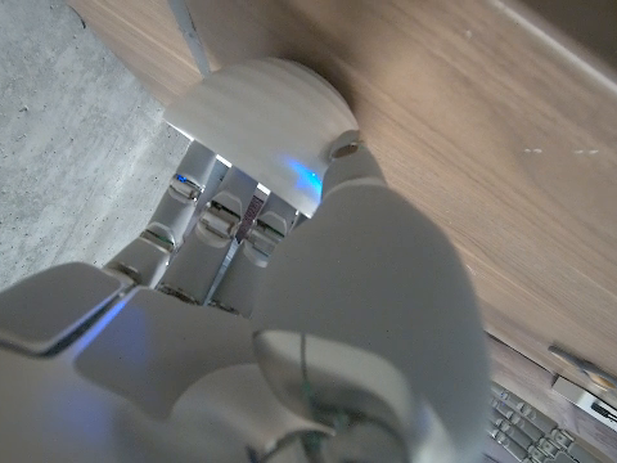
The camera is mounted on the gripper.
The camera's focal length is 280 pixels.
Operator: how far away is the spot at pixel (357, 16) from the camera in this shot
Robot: 11.9 cm
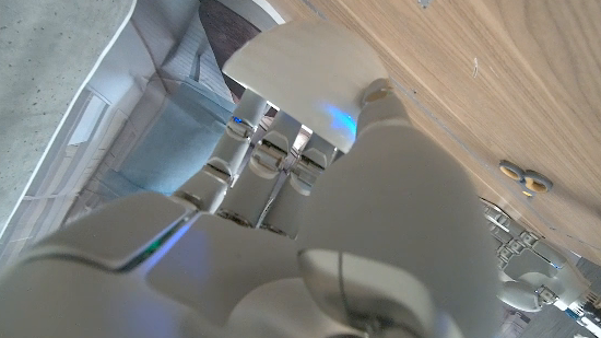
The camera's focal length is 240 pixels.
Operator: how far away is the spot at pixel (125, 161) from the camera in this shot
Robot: 59.7 cm
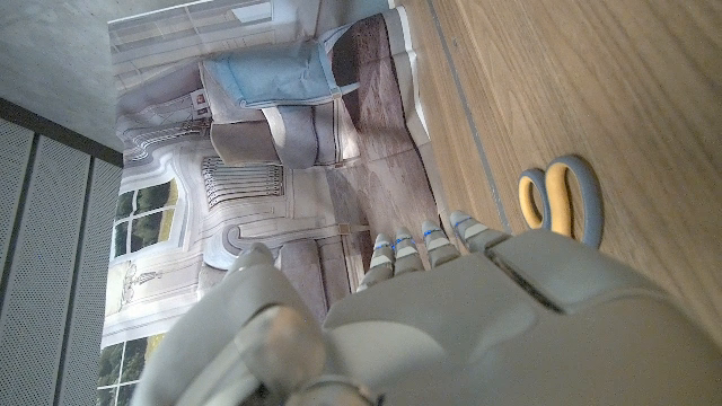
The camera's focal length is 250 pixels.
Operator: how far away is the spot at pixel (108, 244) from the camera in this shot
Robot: 116.5 cm
